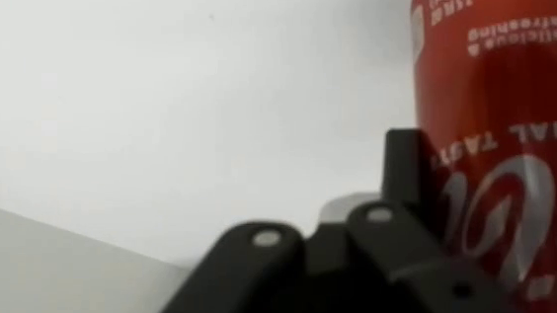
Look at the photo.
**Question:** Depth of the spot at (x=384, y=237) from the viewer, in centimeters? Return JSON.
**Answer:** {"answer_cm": 11.8}

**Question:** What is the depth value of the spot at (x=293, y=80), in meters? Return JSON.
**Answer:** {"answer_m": 0.227}

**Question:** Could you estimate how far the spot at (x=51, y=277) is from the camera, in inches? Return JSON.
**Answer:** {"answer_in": 14.7}

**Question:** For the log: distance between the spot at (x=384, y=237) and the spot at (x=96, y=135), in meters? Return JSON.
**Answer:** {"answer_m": 0.177}

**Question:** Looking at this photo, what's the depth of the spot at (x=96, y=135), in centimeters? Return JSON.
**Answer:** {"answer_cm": 27.4}

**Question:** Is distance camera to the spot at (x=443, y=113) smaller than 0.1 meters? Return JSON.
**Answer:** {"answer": false}

